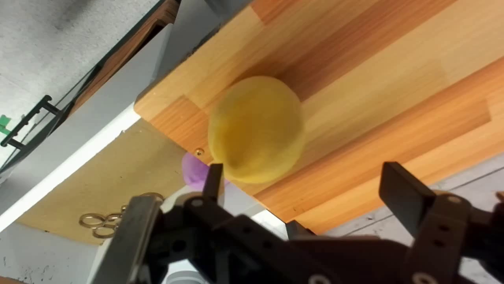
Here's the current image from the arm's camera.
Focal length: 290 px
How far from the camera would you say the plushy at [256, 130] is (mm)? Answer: From where the picture was taken, the plushy at [256, 130] is about 165 mm away.
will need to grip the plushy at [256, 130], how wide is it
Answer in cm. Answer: A grasp on the plushy at [256, 130] requires a jaw opening of about 6.0 cm.
